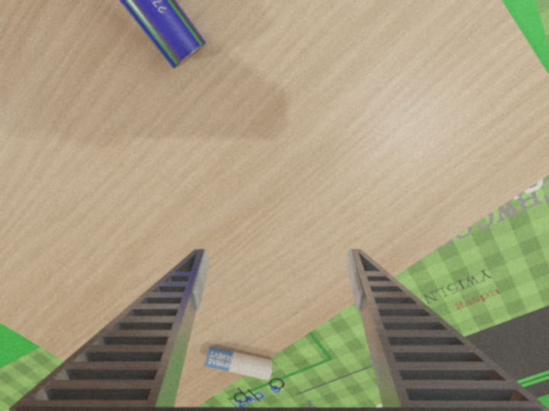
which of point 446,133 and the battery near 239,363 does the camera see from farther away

battery near 239,363

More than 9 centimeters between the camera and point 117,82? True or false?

True

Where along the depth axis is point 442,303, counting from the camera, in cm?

26

